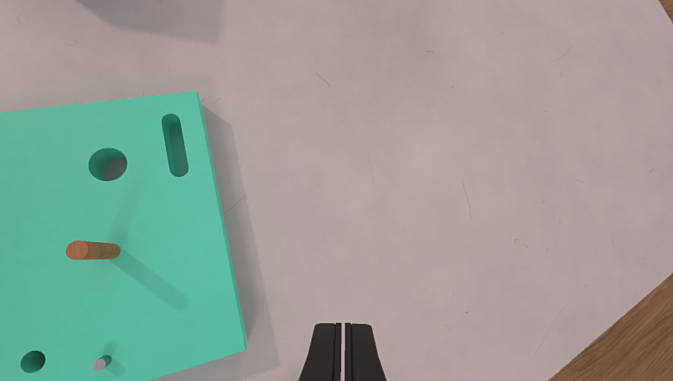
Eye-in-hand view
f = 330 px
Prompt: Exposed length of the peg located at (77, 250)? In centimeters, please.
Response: 3.3 cm

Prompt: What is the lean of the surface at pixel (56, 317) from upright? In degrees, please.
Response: 90 degrees

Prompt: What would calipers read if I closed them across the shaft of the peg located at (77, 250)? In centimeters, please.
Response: 0.8 cm

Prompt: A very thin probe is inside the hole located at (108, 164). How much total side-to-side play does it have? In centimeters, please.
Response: 1.8 cm

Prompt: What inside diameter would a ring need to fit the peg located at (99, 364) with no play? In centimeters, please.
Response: 0.5 cm

